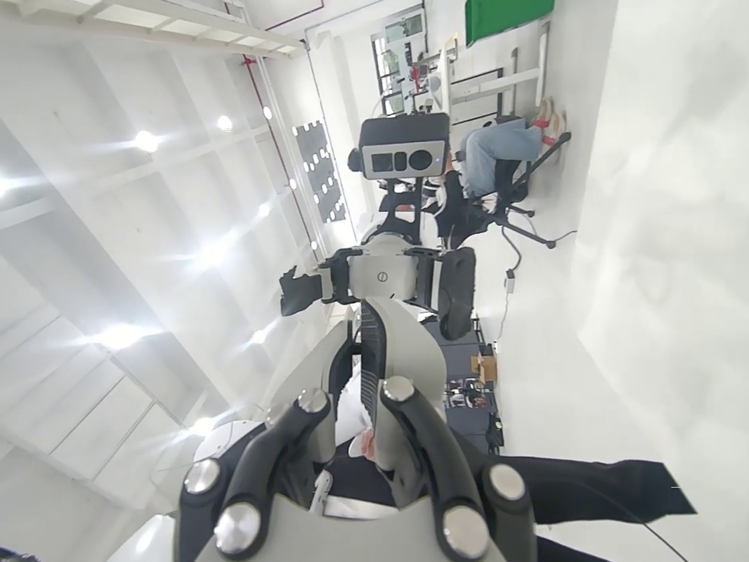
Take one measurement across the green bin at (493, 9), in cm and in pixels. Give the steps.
True size ≈ 46.6 cm
Edges: (465, 16), (543, 16)
Apparent size = 543 - 465 = 78 px
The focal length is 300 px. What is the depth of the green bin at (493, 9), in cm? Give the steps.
Depth = focal length × true size / apparent size = 300 × 46.6 / 78 = 179.2 cm
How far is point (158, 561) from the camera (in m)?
0.345
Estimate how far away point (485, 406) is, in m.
4.265
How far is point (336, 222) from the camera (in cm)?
693.6
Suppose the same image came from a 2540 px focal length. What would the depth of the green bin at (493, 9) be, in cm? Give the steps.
Depth = focal length × true size / apparent size = 2540 × 46.6 / 78 = 1517.5 cm
